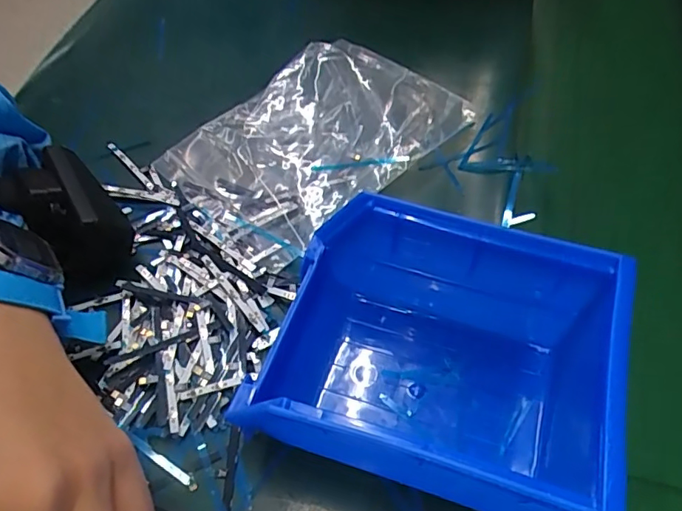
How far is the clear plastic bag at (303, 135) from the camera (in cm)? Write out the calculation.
Edges: (209, 236), (421, 75)
Real size: about 17.4 cm
Apparent size = sqrt((421 - 209)^2 + (236 - 75)^2) = 266 px
Focal length: about 520 px
Depth = focal length * real size / apparent size = 520 * 17.4 / 266 = 34.0 cm
